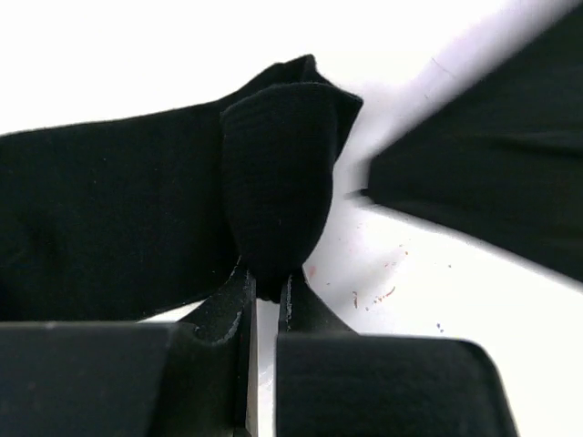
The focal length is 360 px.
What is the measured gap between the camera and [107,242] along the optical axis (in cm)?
14.2

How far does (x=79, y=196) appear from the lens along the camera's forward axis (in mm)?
140

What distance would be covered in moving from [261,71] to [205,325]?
0.12 metres

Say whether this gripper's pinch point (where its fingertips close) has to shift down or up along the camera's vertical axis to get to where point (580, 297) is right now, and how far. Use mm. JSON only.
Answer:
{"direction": "down", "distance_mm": 28}

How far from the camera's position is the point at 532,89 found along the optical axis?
73 millimetres

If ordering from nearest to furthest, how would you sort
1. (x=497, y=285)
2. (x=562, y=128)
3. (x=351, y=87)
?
(x=562, y=128)
(x=351, y=87)
(x=497, y=285)

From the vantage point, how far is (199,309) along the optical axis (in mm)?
87

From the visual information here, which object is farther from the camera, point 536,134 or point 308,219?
point 308,219

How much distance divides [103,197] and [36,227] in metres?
0.03

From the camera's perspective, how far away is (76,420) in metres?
0.03

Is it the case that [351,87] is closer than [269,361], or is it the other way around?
[269,361]

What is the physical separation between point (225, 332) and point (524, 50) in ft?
0.28

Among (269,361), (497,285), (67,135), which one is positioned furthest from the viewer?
(497,285)

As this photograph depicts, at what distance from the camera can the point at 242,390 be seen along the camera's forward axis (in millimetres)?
60

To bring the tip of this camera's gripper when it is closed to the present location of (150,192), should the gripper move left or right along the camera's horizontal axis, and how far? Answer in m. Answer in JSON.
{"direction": "left", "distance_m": 0.051}

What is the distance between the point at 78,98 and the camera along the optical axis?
142mm

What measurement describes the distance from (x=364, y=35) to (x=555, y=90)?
11.6 cm

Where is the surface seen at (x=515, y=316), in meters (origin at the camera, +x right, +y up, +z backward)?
(0.127, -0.054, -0.199)

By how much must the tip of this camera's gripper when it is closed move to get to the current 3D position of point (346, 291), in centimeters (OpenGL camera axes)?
(3.4, -1.7, -2.5)

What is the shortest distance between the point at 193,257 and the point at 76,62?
9.1cm

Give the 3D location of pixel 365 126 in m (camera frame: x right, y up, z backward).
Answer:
(0.036, 0.046, -0.171)

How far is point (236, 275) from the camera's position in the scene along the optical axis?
0.377 ft

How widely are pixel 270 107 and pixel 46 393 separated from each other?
0.12 metres

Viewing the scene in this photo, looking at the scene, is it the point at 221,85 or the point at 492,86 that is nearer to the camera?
the point at 492,86

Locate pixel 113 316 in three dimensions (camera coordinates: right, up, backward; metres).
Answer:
(-0.072, -0.039, -0.145)

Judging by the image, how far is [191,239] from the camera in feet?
0.49

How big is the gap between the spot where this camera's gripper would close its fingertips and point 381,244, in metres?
0.06
